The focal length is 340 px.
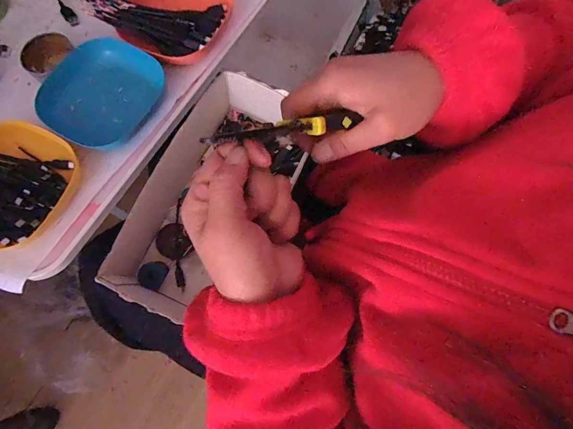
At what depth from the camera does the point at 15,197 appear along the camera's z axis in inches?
14.69

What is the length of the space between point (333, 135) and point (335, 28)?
33.05 inches

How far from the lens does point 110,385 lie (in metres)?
0.816

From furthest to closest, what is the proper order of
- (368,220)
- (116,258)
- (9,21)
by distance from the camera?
(9,21) → (116,258) → (368,220)

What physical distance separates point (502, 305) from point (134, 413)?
2.958 feet

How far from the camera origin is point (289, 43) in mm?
1027

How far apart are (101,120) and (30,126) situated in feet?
0.261

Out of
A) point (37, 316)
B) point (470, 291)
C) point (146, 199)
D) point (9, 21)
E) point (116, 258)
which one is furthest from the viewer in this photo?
point (37, 316)

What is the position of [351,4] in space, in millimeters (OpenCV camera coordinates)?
(165, -538, 870)

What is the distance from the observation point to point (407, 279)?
0.678 ft

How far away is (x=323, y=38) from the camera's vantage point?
3.236 feet

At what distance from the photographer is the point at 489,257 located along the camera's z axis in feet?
0.612

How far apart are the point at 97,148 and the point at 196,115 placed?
125 millimetres

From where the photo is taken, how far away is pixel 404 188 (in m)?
0.250

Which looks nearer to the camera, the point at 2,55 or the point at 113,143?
the point at 113,143

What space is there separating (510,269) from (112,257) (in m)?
0.376

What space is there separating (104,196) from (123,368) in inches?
25.25

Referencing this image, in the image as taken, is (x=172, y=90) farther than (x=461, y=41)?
Yes

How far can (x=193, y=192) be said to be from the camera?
22.4 centimetres

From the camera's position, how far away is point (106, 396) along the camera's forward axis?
80.8 cm

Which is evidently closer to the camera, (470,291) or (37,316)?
(470,291)

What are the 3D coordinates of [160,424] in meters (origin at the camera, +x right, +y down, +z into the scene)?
(-0.305, 0.512, 0.827)

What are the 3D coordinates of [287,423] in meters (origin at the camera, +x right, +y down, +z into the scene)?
(0.000, 0.133, 0.217)
